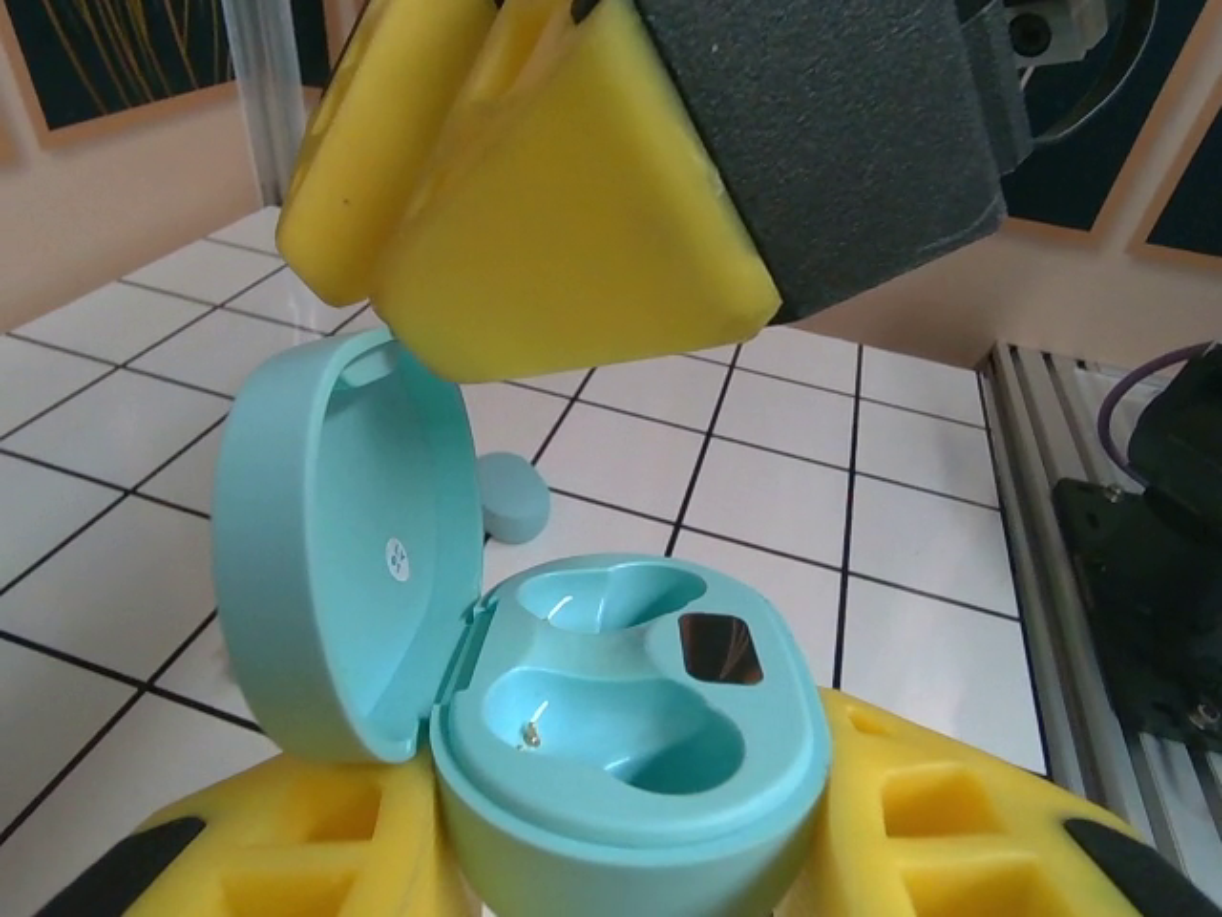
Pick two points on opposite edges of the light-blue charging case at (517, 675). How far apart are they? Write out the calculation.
True size: about 5.9 cm
Endpoints: (219, 465), (797, 872)
Size in pixels = sqrt((797 - 219)^2 + (872 - 465)^2) = 707 px
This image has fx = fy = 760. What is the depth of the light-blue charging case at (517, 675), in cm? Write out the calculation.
Depth = focal length * true size / size in pixels = 760 * 5.9 / 707 = 6.3 cm
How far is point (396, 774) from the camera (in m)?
0.067
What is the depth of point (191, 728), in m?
0.320
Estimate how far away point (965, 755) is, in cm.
7.0
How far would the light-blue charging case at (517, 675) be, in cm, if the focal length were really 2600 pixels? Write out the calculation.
Depth = focal length * true size / size in pixels = 2600 * 5.9 / 707 = 21.7 cm
